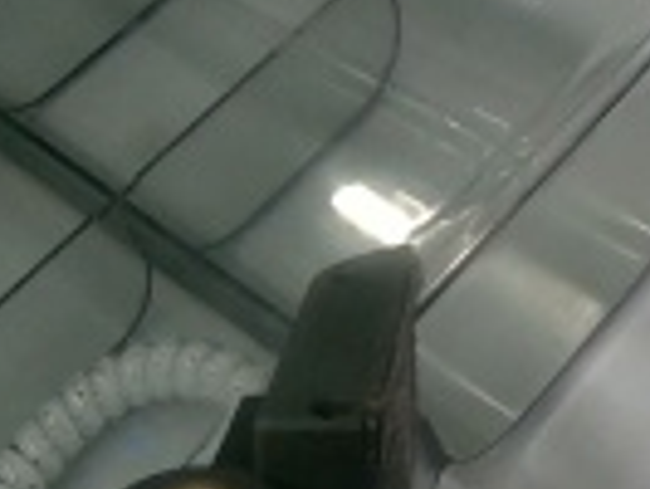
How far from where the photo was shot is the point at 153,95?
8.25 inches

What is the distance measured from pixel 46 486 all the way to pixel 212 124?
0.236ft

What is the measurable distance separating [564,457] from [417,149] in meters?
0.06

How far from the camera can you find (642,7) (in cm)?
13.4

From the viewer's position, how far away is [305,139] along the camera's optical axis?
0.19m

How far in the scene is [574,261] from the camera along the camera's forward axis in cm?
14.6

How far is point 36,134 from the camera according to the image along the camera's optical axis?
8.24 inches

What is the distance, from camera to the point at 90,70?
0.714ft

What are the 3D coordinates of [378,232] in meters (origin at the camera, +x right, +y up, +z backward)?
(0.009, 0.002, -0.175)

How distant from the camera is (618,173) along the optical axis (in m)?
0.13

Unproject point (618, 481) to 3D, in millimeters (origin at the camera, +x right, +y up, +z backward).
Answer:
(40, -32, -140)

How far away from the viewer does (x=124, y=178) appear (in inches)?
7.78

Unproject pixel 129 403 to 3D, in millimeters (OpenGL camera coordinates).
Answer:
(-29, -25, -167)

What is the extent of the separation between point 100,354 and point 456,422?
61mm

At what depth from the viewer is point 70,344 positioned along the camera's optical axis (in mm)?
179

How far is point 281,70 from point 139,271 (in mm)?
48

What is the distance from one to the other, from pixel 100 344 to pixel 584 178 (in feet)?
0.29
